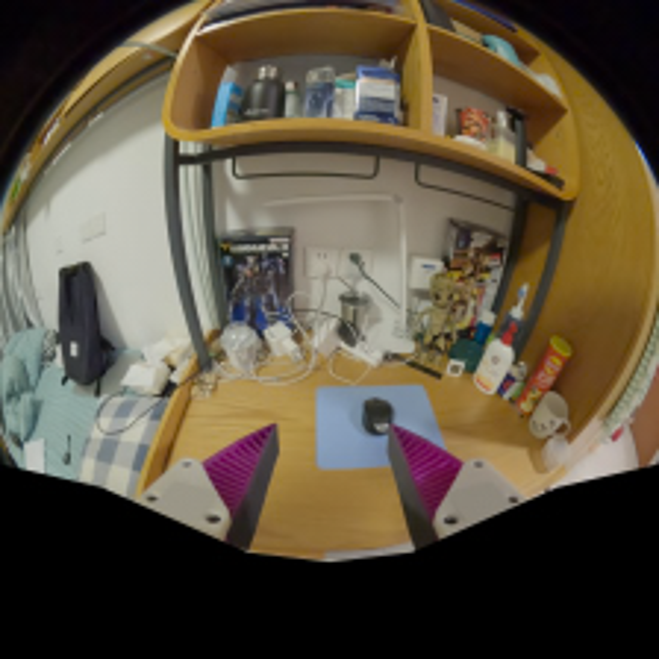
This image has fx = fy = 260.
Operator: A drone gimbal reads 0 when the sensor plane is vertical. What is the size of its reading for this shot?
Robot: about 36°
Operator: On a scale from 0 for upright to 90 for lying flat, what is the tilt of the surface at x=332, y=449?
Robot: about 89°
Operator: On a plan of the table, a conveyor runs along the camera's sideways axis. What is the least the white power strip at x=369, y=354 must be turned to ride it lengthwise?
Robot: about 39°
